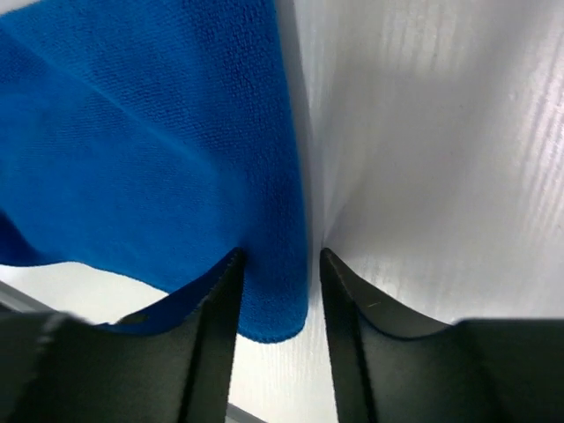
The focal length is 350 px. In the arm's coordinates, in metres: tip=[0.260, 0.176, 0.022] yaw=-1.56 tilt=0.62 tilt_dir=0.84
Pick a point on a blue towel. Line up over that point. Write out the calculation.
Blue towel: at (150, 162)
Where the gripper would land: (283, 253)
Error right in the picture: about -0.068 m
Error up in the picture: about 0.032 m
Picture right, in the arm's axes = (cos(yaw), sin(yaw)) = (cos(-1.56), sin(-1.56)) = (0.011, -1.000)
Picture up, in the arm's axes = (-sin(yaw), cos(yaw)) = (1.000, 0.011)
Move = error right * picture right + error up * picture up = -0.068 * (0.011, -1.000) + 0.032 * (1.000, 0.011) = (0.031, 0.068) m
New position = tip + move = (0.260, 0.176) + (0.031, 0.068) = (0.291, 0.244) m
Distance to move = sqrt(0.031^2 + 0.068^2) = 0.075 m
Lined up already (within 0.02 m)? 0.075 >= 0.02, so no
